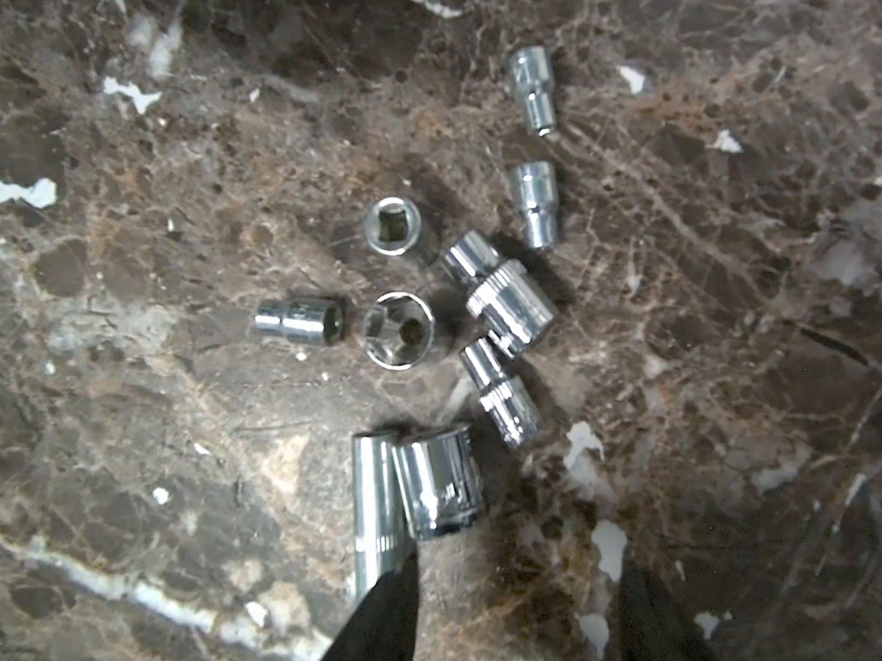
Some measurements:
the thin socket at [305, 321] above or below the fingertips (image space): above
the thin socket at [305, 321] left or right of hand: left
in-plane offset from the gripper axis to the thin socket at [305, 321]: left: 5 cm, up: 3 cm
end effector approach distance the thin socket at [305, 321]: 4 cm
